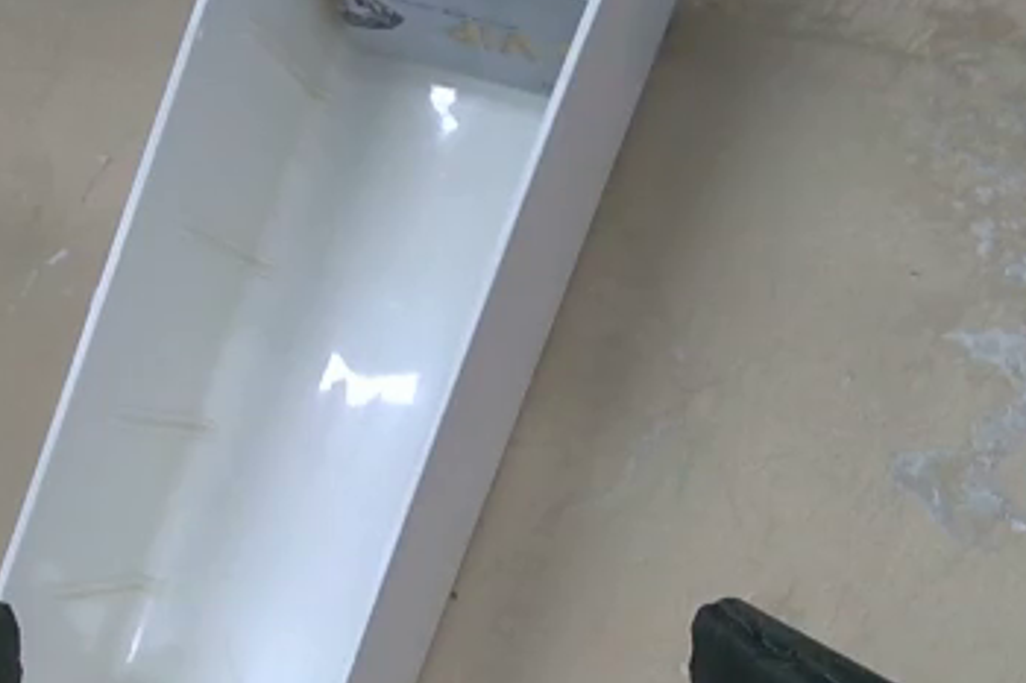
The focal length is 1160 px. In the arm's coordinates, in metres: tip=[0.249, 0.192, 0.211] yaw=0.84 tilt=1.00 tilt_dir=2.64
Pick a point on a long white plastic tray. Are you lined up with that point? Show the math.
Long white plastic tray: at (353, 235)
Spot straight below the gripper: (586, 596)
Gap right in the image ≈ -0.070 m
Gap up in the image ≈ 0.112 m
Image right, in the arm's axes = (cos(yaw), sin(yaw)) = (cos(0.84), sin(0.84)) = (0.667, 0.745)
Image up, in the arm's axes = (-sin(yaw), cos(yaw)) = (-0.745, 0.667)
Move = gap right × image right + gap up × image up = -0.070 × (0.667, 0.745) + 0.112 × (-0.745, 0.667) = (-0.130, 0.023) m
Target = tip + move = (0.249, 0.192) + (-0.130, 0.023) = (0.119, 0.215) m
Distance to move = √((-0.130)² + 0.023²) = 0.132 m
Lined up (within 0.02 m)? 0.132 ≥ 0.02, so no
